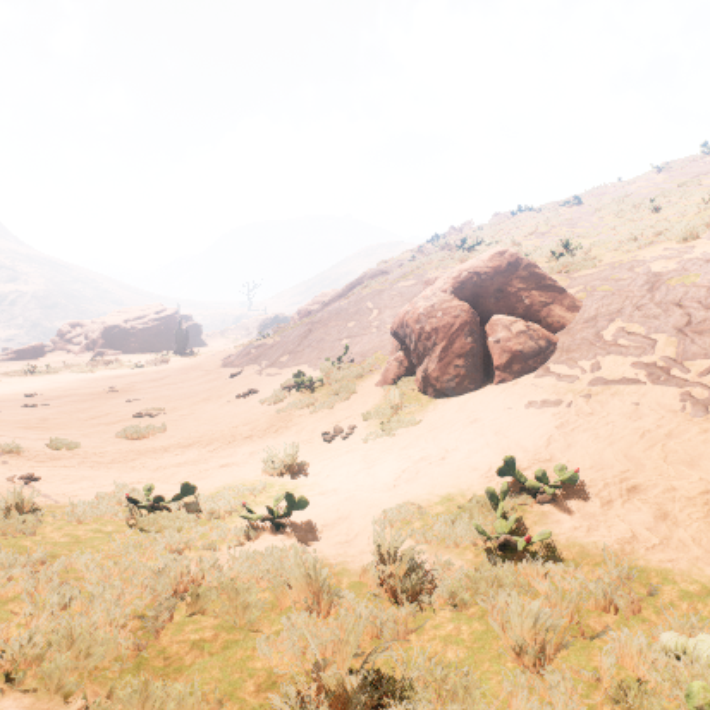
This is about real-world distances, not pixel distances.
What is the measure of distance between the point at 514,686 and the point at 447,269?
50.8ft

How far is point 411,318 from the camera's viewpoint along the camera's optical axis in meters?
11.3

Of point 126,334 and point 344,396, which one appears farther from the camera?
point 126,334

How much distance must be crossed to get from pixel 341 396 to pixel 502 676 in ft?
30.0

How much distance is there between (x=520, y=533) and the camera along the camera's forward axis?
533 centimetres

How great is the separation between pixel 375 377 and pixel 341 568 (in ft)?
26.4

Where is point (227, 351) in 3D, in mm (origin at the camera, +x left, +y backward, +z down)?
(6665, -29011, -253)

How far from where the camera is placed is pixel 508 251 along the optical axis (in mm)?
11750

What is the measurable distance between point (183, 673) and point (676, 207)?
16883mm

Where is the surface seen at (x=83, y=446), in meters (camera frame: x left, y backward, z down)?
(5.12, -10.61, 1.68)

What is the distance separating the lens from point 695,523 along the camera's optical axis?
5016 mm

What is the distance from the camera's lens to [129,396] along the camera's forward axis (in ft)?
61.7

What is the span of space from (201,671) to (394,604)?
57.8 inches

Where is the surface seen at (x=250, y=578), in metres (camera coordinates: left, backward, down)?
(0.87, -4.73, 1.83)

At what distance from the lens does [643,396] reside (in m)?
7.89

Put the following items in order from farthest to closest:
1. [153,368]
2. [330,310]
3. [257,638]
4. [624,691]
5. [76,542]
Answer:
[153,368], [330,310], [76,542], [257,638], [624,691]

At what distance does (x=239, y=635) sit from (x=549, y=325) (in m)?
8.75

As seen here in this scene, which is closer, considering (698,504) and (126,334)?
(698,504)

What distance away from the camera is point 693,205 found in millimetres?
14555

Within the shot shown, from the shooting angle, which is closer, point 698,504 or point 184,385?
point 698,504

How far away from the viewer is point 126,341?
5519cm

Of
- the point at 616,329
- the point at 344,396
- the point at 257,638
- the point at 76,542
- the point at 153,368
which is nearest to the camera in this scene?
the point at 257,638

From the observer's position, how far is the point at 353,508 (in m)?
6.49
